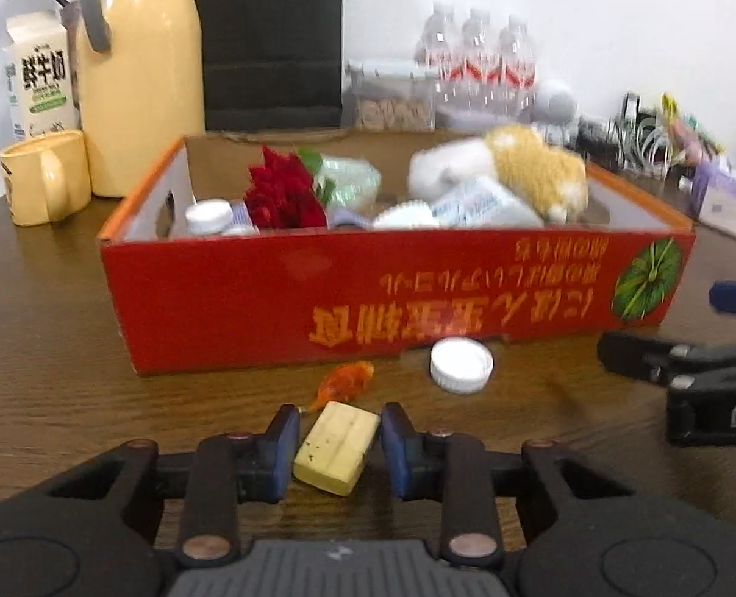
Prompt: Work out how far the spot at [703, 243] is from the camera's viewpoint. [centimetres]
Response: 41.7 centimetres

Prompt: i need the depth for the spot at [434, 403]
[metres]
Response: 0.196 metres

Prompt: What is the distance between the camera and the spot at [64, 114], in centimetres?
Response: 43.2 centimetres

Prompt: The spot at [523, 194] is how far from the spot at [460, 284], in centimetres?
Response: 13.7 centimetres

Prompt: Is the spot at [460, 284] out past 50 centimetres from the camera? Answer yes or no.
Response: no

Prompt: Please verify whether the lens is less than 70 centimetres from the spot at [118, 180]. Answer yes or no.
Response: yes

